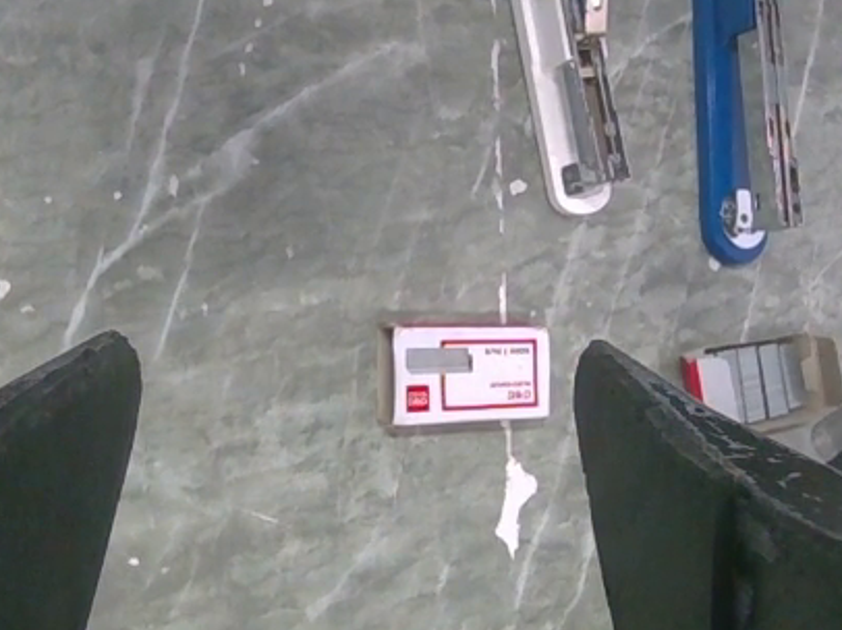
1. Camera distance of the red-and-white box at column 467, row 371? Roughly is fine.
Maybe 35 centimeters.
2. Would the red-and-white box at column 467, row 371 make it through a 2.4 centimeters-wide passage?
no
